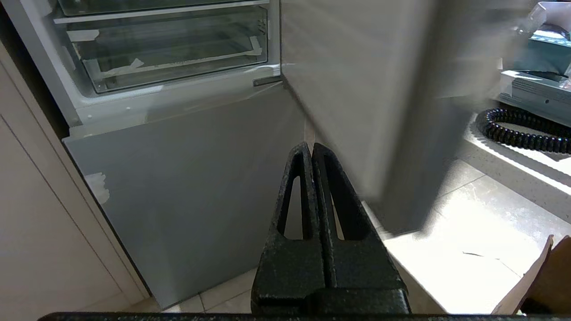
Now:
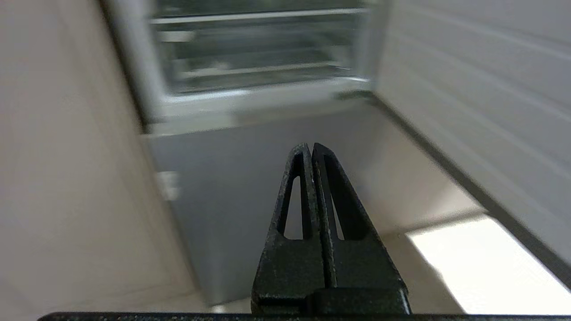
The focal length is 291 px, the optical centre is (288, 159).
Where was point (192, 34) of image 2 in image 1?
[102, 32]
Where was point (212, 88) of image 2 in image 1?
[131, 85]
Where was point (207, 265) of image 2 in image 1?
[155, 264]
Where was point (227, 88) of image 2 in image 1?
[147, 84]
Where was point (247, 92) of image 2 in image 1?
[168, 87]
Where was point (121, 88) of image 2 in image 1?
[30, 92]
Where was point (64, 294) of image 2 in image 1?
out of view
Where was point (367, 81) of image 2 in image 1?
[281, 66]
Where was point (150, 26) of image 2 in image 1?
[54, 26]
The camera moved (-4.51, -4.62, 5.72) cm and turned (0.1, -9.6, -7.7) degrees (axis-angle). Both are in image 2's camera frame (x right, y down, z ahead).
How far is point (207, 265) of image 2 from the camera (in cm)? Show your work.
Same point in image 1: (155, 264)
Lens distortion: small
Without the rotation = (155, 264) rotated by (-0.1, 9.6, 7.7) degrees = (198, 244)
Disparity in y = 244 - 265 = -21 px
Pixels from centre = 244 - 159 = 85 px
Depth = (focal length * move down - pixels from centre * move ahead) / disparity = (291 * (-4.62) - 85 * 5.72) / (-21) = (-1344.42 - 486.2) / (-21) = -1830.62 / (-21) = 87.2 cm
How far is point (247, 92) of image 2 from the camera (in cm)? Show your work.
Same point in image 1: (168, 87)
Lens distortion: small
Without the rotation = (168, 87) rotated by (-0.1, 9.6, 7.7) degrees = (232, 80)
Disparity in x = 232 - 247 = -15 px
Pixels from centre = 232 - 288 = -56 px
Depth = (focal length * move right - pixels from centre * move ahead) / disparity = (291 * (-4.51) - (-56) * 5.72) / (-15) = (-1312.41 - (-320.32)) / (-15) = -992.09 / (-15) = 66.1 cm
